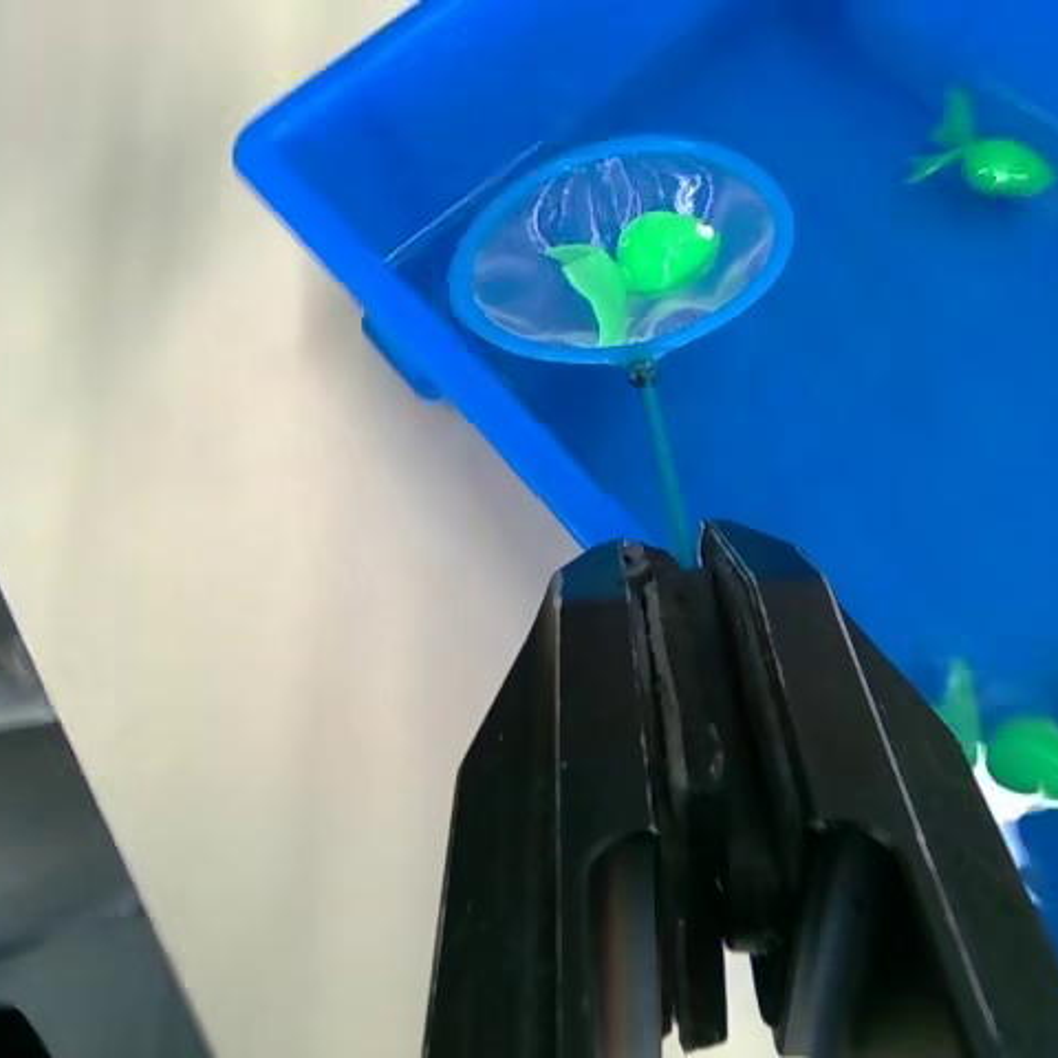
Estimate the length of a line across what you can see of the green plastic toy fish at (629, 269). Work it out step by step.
Actual size ≈ 3.3 cm
Edges: (582, 297), (705, 224)
Size in pixels = √((705 − 582)² + (297 − 224)²) = 143 px
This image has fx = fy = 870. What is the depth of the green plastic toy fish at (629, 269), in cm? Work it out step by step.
Depth = focal length × actual size ÷ size in pixels = 870 × 3.3 ÷ 143 = 20.1 cm
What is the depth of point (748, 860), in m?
0.060
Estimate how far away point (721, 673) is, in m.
0.071
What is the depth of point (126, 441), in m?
0.300
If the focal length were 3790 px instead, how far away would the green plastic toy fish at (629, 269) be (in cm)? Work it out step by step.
Depth = focal length × actual size ÷ size in pixels = 3790 × 3.3 ÷ 143 = 87.5 cm
